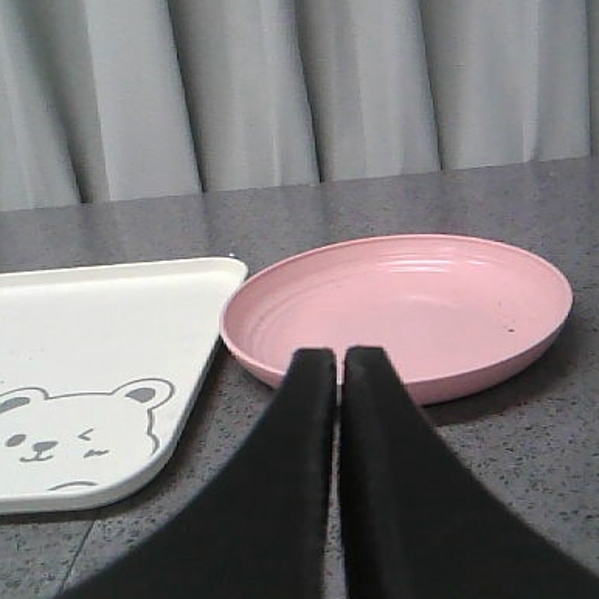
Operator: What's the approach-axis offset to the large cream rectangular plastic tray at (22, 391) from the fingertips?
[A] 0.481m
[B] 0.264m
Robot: B
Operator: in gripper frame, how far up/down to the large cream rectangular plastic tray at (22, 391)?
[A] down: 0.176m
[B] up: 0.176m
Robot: A
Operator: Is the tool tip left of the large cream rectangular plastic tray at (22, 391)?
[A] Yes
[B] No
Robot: B
